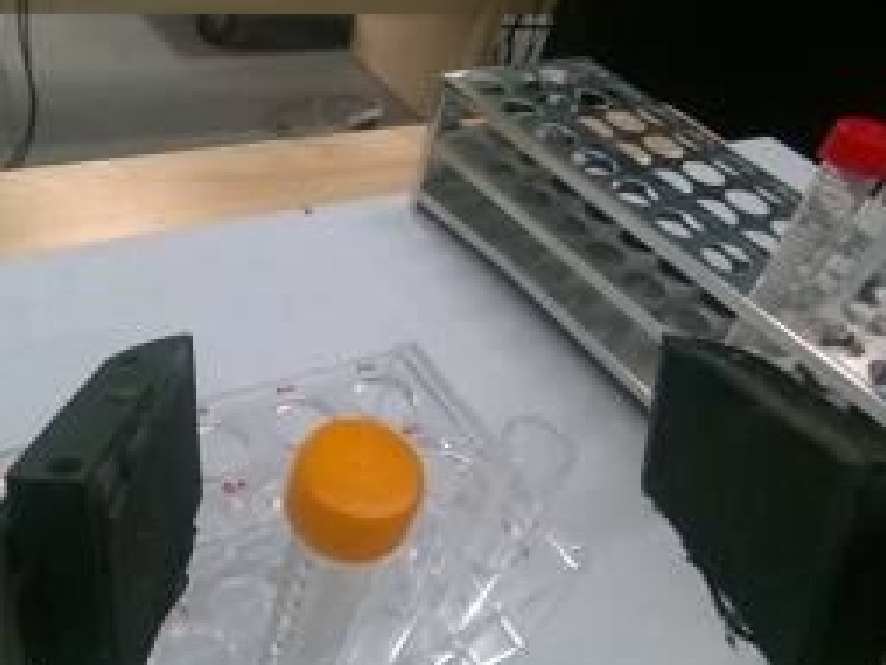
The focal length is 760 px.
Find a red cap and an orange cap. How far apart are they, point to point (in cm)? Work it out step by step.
Red cap: at (863, 145), depth ~ 22.6 cm
Orange cap: at (355, 491), depth ~ 11.4 cm
Offset across the image ~ 17.6 cm
Depth offset = 22.6 - 11.4 = 11.2 cm
Straight-line distance = sqrt(offset across the image**2 + depth offset**2) = sqrt(17.6**2 + 11.2**2) = 20.9 cm
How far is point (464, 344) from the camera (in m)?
0.334
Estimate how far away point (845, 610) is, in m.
0.072
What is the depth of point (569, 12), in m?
1.378
